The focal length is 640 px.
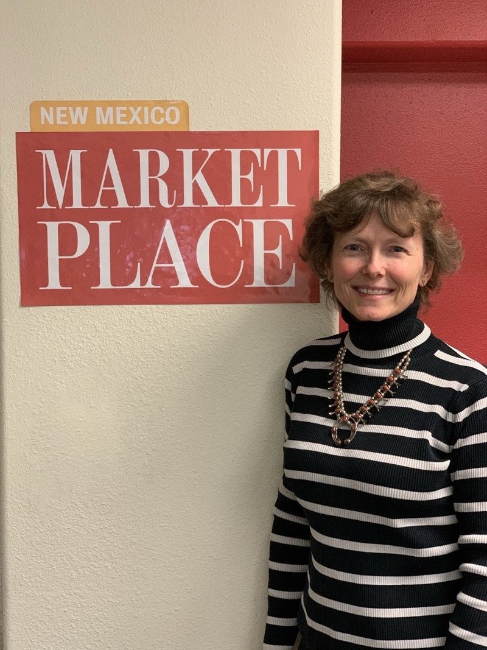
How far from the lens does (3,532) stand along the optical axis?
1.46m

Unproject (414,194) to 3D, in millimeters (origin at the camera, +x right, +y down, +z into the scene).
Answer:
(330, -251, 1229)

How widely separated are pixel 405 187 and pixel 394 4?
2.57ft

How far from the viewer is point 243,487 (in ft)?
4.79

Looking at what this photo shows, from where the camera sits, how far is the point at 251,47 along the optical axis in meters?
1.39

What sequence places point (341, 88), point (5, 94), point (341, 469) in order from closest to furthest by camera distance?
point (341, 469)
point (5, 94)
point (341, 88)

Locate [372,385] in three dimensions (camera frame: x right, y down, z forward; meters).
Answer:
(0.25, 0.12, 1.24)

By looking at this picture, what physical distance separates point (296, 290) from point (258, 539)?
577mm

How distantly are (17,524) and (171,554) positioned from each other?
354mm

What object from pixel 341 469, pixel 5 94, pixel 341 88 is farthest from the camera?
pixel 341 88

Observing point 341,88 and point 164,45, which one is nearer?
point 164,45

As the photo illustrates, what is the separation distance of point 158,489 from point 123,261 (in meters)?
0.52

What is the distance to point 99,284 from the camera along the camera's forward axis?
1.42 metres

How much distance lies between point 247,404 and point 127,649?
619 millimetres

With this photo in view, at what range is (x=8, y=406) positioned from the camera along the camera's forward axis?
1.44 metres

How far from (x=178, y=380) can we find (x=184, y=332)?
11 cm

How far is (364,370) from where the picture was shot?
4.16ft

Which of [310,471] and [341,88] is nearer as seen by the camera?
[310,471]

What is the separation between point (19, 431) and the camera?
1.44m

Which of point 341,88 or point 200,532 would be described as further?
point 341,88

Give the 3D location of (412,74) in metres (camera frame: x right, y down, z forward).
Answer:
(0.48, -0.71, 1.80)

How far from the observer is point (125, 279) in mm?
1419

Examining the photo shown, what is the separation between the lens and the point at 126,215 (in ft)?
4.63
